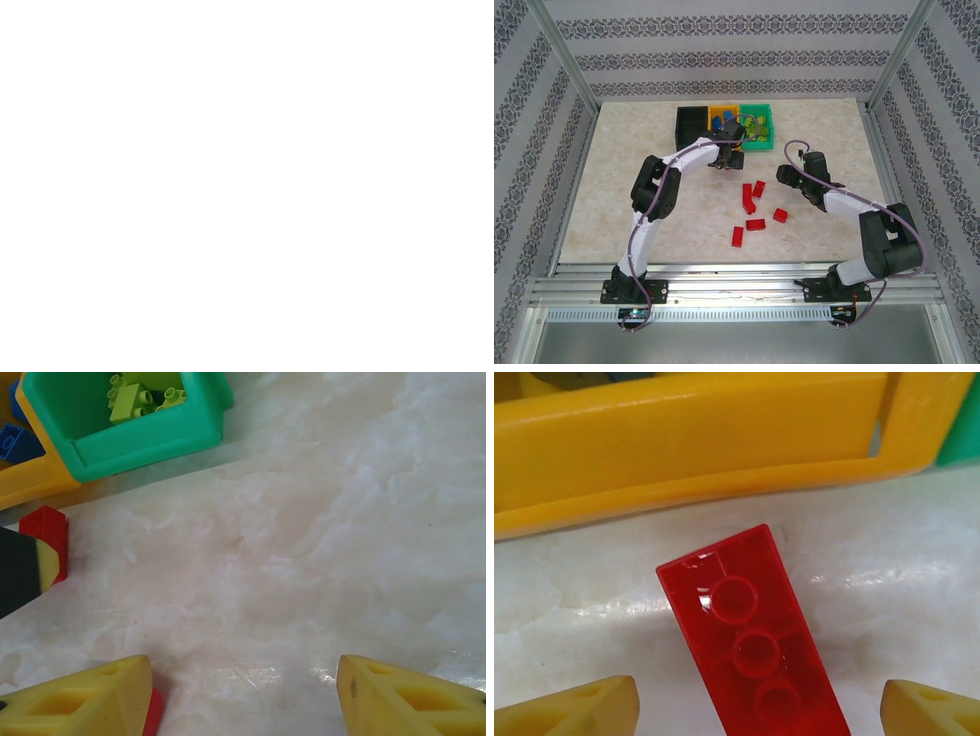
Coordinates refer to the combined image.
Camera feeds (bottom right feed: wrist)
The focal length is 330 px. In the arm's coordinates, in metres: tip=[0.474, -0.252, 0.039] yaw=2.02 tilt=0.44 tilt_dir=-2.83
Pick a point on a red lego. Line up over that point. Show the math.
Red lego: at (755, 648)
Going straight down, the gripper lands at: (759, 694)
Offset right in the image: about -0.002 m
Offset up in the image: about 0.015 m
Image right, in the arm's axes = (cos(yaw), sin(yaw)) = (cos(2.02), sin(2.02)) = (-0.434, 0.901)
Image up, in the arm's axes = (-sin(yaw), cos(yaw)) = (-0.901, -0.434)
Move = offset right * image right + offset up * image up = -0.002 * (-0.434, 0.901) + 0.015 * (-0.901, -0.434) = (-0.013, -0.008) m
New position = tip + move = (0.474, -0.252) + (-0.013, -0.008) = (0.461, -0.260) m
Length of the move = sqrt((-0.013)^2 + (-0.008)^2) = 0.015 m
Already lined up (within 0.02 m)? 0.015 < 0.02, so yes
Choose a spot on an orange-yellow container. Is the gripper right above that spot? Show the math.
Orange-yellow container: at (688, 446)
Going straight down, the gripper lands at: (759, 694)
Offset right in the image: about -0.016 m
Offset up in the image: about 0.061 m
Image right, in the arm's axes = (cos(yaw), sin(yaw)) = (cos(2.02), sin(2.02)) = (-0.434, 0.901)
Image up, in the arm's axes = (-sin(yaw), cos(yaw)) = (-0.901, -0.434)
Move = offset right * image right + offset up * image up = -0.016 * (-0.434, 0.901) + 0.061 * (-0.901, -0.434) = (-0.048, -0.041) m
New position = tip + move = (0.474, -0.252) + (-0.048, -0.041) = (0.426, -0.293) m
Length of the move = sqrt((-0.048)^2 + (-0.041)^2) = 0.063 m
Lined up (within 0.02 m)? 0.063 >= 0.02, so no
